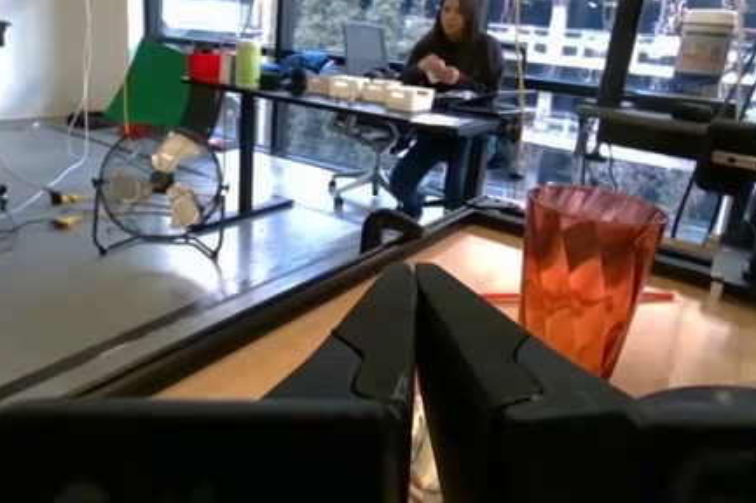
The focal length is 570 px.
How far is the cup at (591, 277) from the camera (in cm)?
36.9
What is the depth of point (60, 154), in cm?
421.6
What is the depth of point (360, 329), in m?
0.077
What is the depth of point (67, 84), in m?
4.748
